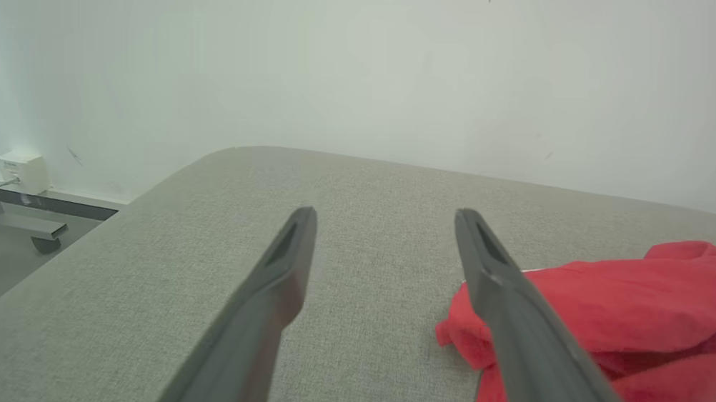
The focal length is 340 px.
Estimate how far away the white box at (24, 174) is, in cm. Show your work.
Real size ≈ 10.2 cm
Edge pixels: (17, 152), (30, 193)
Apparent size = √((30 - 17)² + (193 - 152)²) = 43 px
Distance = focal length · real size / apparent size = 340 · 10.2 / 43 = 80.7 cm
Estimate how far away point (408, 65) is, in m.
0.63
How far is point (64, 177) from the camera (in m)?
0.81
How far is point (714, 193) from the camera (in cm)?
66.6
